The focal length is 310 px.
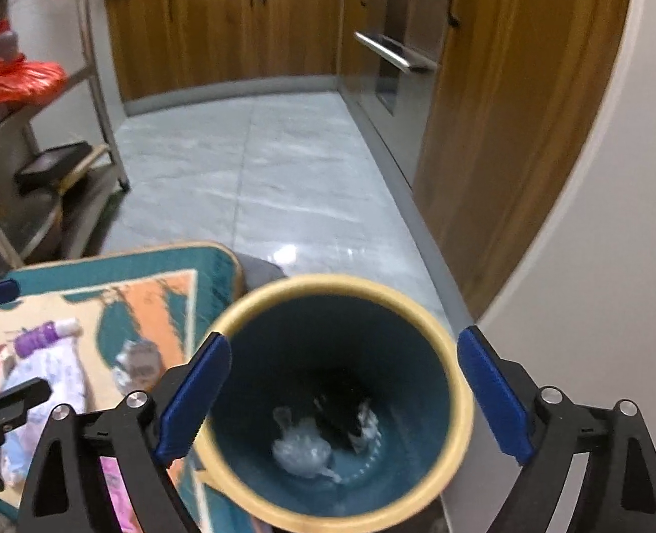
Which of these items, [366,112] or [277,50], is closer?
[366,112]

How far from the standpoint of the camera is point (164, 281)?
349 millimetres

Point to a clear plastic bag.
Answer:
[302,451]

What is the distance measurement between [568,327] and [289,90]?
1.599 metres

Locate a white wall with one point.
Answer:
[621, 245]

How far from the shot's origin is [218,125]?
3.803 feet

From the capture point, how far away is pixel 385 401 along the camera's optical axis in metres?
0.413

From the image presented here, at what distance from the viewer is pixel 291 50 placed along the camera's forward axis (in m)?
1.232

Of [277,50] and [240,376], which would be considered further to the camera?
[277,50]

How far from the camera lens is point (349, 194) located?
0.853 meters

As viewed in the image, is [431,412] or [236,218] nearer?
[431,412]

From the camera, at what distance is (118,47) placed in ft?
3.251

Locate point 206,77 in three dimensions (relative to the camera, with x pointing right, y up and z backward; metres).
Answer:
(-0.632, 0.937, -1.260)

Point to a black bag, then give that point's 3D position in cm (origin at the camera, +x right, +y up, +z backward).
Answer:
(340,416), at (1.5, -21.3, -40.4)

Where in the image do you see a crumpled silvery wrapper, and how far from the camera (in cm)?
(137, 363), 23.7 cm

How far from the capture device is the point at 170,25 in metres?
0.995

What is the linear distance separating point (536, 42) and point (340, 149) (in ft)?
2.741

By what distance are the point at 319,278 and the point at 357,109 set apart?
0.999m

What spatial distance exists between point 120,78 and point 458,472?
6.439ft

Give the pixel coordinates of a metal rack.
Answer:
(94,85)

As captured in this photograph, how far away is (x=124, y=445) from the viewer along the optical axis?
0.165ft

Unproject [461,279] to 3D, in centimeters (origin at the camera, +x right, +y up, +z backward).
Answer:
(23.3, -2.4, -50.7)

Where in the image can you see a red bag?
(9, 80)
